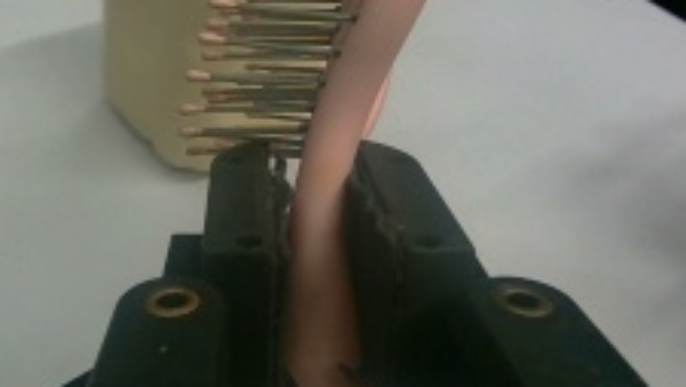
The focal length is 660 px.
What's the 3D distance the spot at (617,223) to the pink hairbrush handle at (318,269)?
I get 30.5 centimetres.
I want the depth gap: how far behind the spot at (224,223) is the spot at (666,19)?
Something like 45.9 centimetres.
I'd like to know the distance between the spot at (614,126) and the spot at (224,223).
The distance is about 38.5 centimetres.
